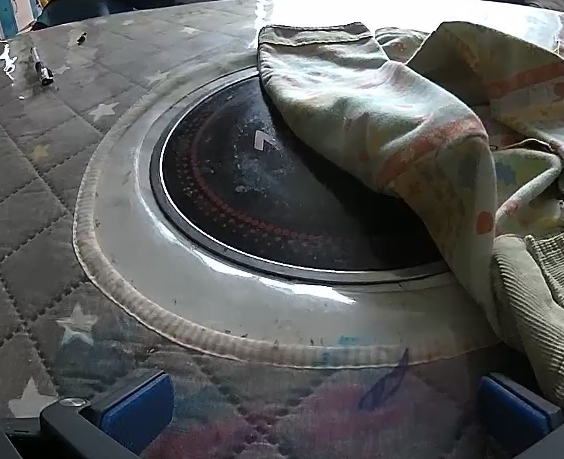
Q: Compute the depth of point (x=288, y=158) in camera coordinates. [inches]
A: The depth is 10.7in.
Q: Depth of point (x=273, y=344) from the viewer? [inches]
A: The camera is 7.0in from point (x=273, y=344).
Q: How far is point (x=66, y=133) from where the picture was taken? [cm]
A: About 31.5cm.
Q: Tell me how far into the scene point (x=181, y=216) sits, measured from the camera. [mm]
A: 242mm, roughly.
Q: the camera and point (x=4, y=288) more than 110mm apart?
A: yes
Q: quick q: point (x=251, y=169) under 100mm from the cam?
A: no
